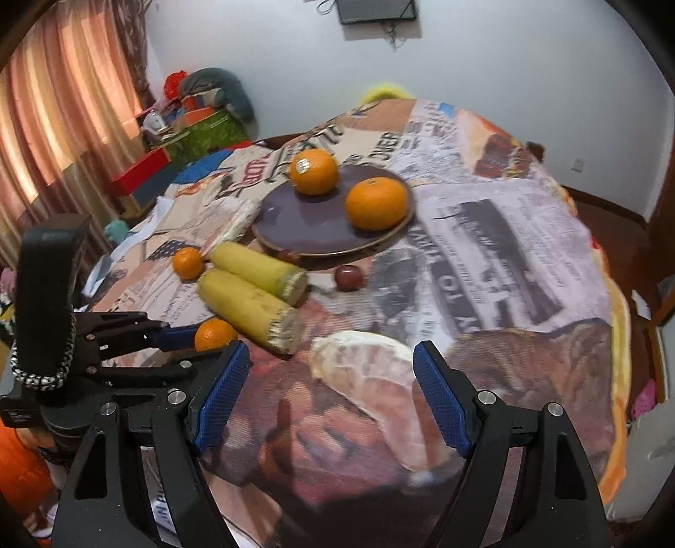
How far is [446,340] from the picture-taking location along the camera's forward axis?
0.168 metres

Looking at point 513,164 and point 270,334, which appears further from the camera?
point 513,164

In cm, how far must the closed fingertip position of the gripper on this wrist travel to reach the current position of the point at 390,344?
4.6

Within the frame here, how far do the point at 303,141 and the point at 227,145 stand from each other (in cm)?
128.5

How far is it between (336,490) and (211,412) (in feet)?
0.306

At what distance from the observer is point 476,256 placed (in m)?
0.217

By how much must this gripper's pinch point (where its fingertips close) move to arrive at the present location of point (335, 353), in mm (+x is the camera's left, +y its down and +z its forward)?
(-3, 11, 36)

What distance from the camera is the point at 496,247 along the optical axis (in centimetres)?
22.5

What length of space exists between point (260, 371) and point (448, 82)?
5.011 feet

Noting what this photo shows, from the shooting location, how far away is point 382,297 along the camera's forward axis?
206 millimetres

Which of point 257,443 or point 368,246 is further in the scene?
point 368,246

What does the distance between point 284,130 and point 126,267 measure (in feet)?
5.033

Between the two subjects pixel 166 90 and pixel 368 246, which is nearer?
pixel 368 246

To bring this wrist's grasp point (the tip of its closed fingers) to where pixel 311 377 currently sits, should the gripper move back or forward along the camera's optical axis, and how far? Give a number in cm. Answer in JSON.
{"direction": "forward", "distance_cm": 3.7}

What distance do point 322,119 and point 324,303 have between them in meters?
1.559

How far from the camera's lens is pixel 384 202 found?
234mm

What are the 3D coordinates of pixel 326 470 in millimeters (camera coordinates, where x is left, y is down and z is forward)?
(2, 107, 119)

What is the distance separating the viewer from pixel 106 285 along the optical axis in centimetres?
30.9

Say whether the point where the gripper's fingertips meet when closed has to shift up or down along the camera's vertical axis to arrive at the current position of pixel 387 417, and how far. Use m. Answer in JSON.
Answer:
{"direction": "down", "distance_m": 0.042}

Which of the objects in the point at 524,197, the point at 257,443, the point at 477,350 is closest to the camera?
the point at 257,443

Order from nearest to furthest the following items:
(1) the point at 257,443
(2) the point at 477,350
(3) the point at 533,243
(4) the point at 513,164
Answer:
1. (1) the point at 257,443
2. (2) the point at 477,350
3. (3) the point at 533,243
4. (4) the point at 513,164

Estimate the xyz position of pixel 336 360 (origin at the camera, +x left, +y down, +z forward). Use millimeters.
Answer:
(-4, 51, 162)

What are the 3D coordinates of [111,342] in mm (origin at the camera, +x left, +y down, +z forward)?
(150, 43, 129)

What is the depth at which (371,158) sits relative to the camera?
432mm

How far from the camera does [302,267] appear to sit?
9.87 inches

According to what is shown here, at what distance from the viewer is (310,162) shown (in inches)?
11.87

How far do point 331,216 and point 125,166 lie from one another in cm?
179.7
